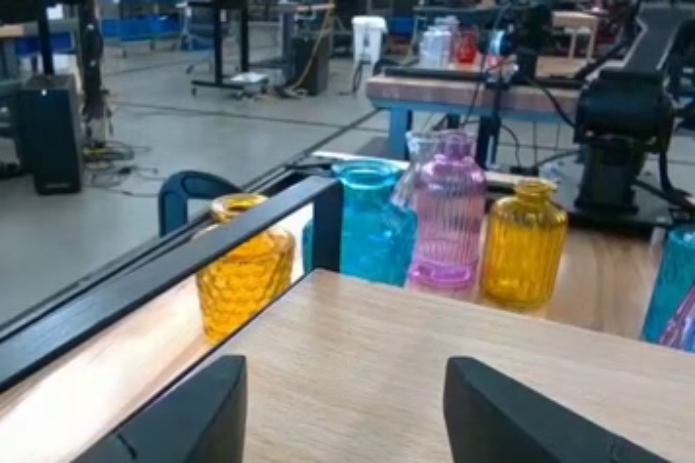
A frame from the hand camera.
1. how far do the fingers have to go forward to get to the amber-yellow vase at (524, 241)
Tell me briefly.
388 mm along the approach axis.
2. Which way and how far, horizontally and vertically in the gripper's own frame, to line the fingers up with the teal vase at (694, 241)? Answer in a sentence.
Move the gripper 264 mm right and 71 mm down.
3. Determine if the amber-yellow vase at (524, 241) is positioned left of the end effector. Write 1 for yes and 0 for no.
0
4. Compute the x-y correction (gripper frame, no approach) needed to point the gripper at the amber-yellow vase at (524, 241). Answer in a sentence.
You'd move 170 mm right and 92 mm down.
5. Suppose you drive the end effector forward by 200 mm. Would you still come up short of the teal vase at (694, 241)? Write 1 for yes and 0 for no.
1
